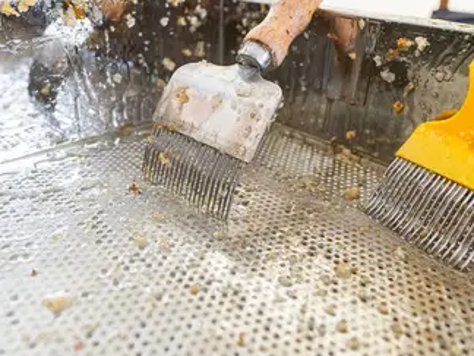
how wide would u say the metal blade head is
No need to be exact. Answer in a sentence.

To grasp the metal blade head, the gripper must open about 7 cm.

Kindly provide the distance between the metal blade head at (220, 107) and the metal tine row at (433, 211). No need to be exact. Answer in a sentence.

The real-world distance between the metal blade head at (220, 107) and the metal tine row at (433, 211) is approximately 14 cm.

